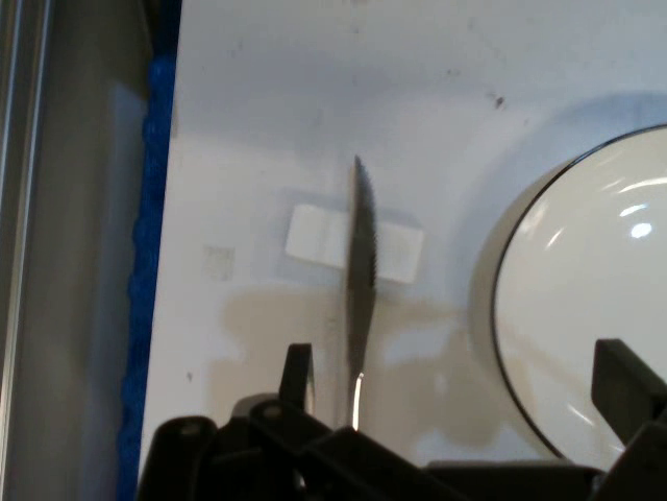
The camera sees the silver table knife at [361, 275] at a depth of 35 cm.
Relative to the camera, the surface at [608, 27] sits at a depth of 33 cm.
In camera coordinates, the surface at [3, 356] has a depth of 44 cm.
